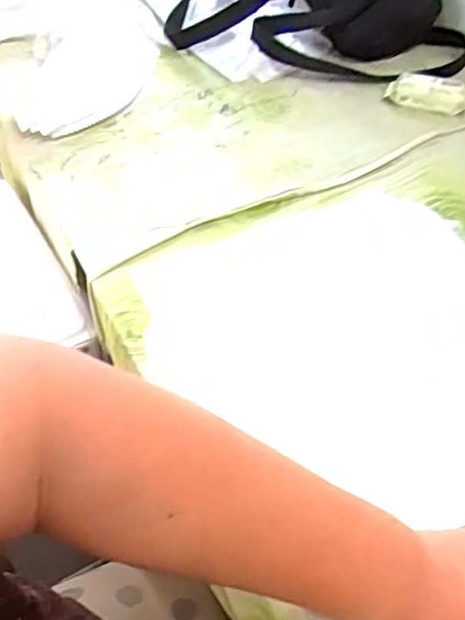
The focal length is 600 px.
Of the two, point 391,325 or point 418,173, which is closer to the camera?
point 391,325

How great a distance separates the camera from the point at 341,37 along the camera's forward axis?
2.539 ft

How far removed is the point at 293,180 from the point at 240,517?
0.432 m

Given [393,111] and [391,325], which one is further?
[393,111]

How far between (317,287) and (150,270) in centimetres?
15.0

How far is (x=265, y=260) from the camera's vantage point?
55.2 cm

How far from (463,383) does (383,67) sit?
0.465 metres

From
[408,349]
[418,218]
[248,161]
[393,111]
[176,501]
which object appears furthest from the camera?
[393,111]

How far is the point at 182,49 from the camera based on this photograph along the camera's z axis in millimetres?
803

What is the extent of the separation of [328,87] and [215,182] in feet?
0.765

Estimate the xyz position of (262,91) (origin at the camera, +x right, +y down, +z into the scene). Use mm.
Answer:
(36, -264, 751)

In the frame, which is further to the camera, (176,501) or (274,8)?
(274,8)

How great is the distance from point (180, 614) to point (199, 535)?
0.677ft

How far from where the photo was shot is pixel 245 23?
76.2 cm

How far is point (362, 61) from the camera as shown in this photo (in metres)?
0.781

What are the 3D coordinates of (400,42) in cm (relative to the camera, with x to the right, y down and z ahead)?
(21.2, -33.6, 78.8)

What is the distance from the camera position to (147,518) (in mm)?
268

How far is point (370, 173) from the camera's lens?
634mm

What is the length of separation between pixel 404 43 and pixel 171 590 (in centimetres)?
70.3

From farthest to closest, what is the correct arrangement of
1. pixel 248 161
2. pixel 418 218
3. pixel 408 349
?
pixel 248 161
pixel 418 218
pixel 408 349

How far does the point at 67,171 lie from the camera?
0.647m

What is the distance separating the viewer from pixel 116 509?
265 millimetres

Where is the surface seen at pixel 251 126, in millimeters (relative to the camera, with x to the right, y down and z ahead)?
(21, -207, 700)
